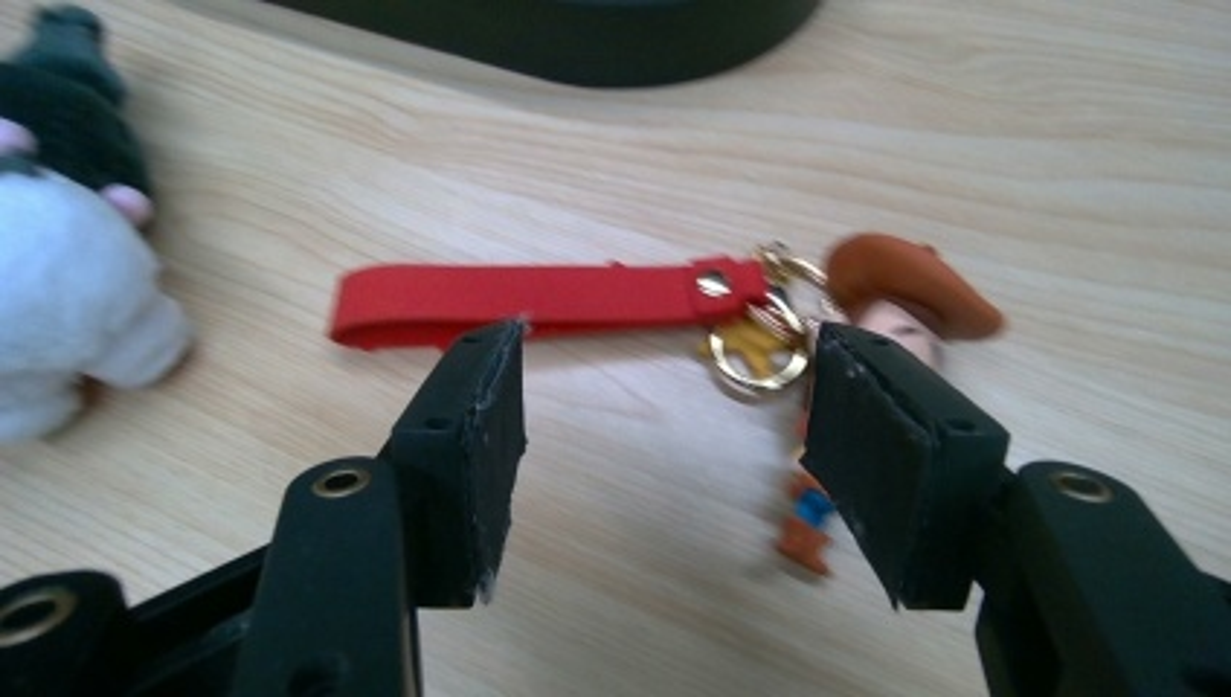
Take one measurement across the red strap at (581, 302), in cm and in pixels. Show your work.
Actual size ≈ 10.2 cm
Edge pixels: (337, 307), (761, 300)
Size in pixels = √((761 − 337)² + (307 − 300)²) = 424 px
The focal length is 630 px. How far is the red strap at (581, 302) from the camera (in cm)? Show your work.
Depth = focal length × actual size / size in pixels = 630 × 10.2 / 424 = 15.2 cm
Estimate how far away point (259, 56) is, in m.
0.217
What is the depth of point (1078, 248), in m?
0.169
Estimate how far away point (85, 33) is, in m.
0.185
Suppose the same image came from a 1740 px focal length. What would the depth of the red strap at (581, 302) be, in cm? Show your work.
Depth = focal length × actual size / size in pixels = 1740 × 10.2 / 424 = 41.9 cm
